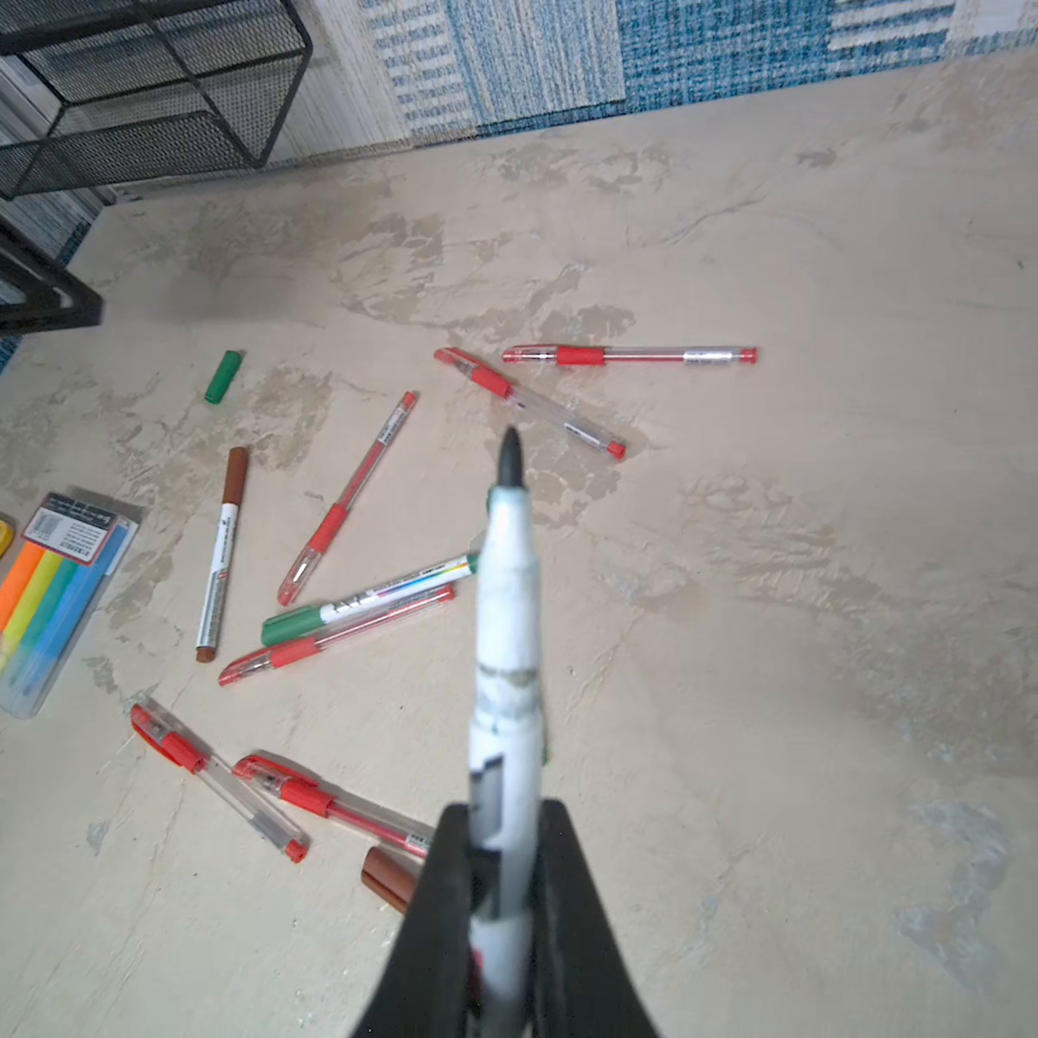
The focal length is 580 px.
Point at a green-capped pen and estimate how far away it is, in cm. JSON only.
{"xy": [295, 621], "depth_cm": 34.6}
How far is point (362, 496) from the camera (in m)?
0.381
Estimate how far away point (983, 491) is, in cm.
26.6
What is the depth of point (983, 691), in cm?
23.7
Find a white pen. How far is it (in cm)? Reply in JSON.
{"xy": [508, 726], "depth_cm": 8.1}
